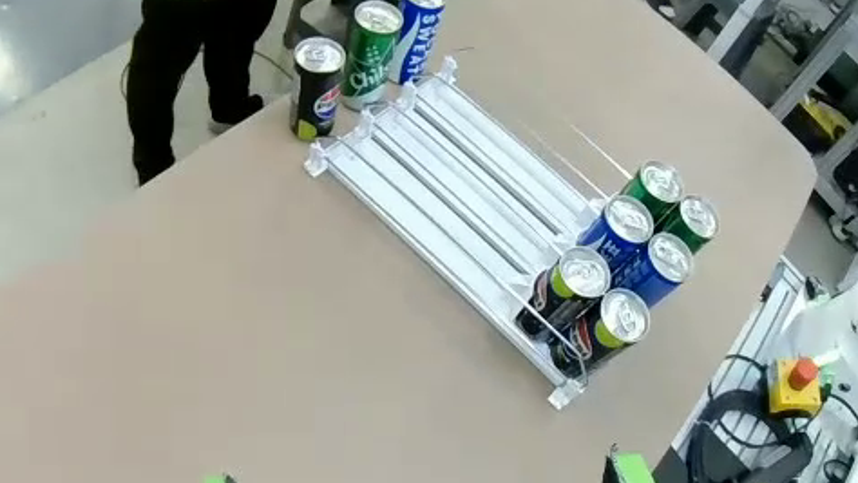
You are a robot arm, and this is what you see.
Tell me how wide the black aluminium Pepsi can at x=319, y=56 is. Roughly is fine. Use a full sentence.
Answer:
The physical width of the black aluminium Pepsi can at x=319, y=56 comes out to 2 in.
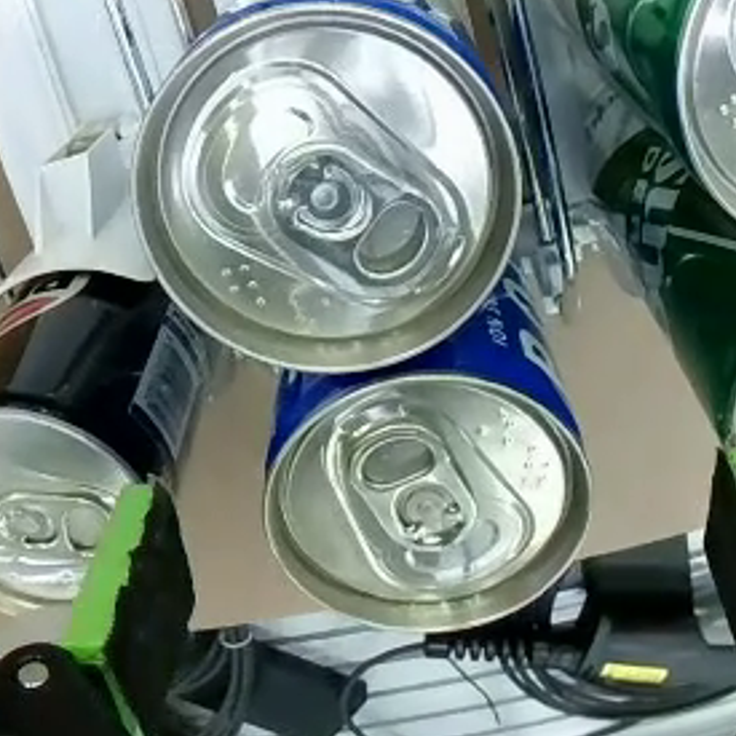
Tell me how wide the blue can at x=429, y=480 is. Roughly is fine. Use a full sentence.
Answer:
The physical width of the blue can at x=429, y=480 comes out to 2 in.
